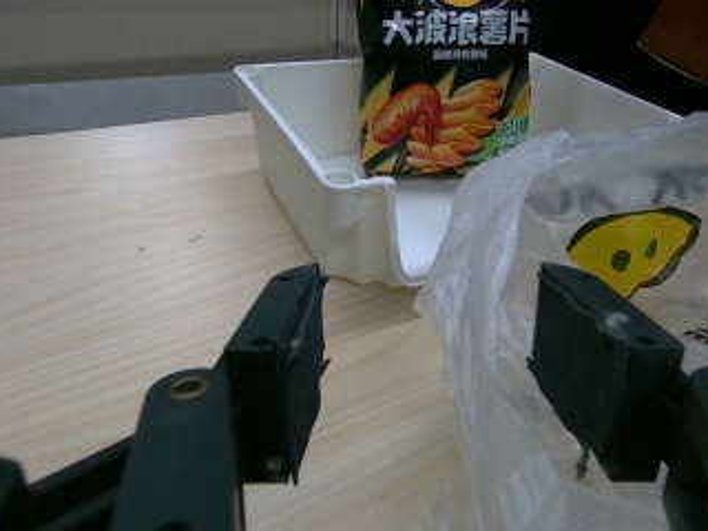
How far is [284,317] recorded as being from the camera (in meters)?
0.082

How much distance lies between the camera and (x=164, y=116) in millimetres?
2052

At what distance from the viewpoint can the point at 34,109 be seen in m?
2.004

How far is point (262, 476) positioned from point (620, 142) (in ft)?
0.634

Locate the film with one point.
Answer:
(498, 242)

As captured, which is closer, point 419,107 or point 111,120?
point 419,107

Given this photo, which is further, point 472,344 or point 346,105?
point 346,105

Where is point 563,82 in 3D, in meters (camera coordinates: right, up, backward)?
(0.193, 0.168, -0.427)

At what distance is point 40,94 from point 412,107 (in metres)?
2.302

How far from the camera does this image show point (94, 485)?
64 mm

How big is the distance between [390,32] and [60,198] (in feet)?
0.865

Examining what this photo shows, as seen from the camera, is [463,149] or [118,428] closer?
[118,428]

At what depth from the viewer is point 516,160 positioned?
171mm

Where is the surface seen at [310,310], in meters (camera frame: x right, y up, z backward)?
(-0.008, -0.008, -0.090)

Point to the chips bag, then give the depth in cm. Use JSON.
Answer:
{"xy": [443, 76], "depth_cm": 34.4}

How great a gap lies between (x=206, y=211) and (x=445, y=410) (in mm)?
225

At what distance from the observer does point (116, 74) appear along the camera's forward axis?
144.9 centimetres

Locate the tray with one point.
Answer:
(299, 122)

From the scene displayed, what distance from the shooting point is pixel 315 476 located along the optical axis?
0.205m

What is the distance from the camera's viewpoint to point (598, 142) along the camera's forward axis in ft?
0.621
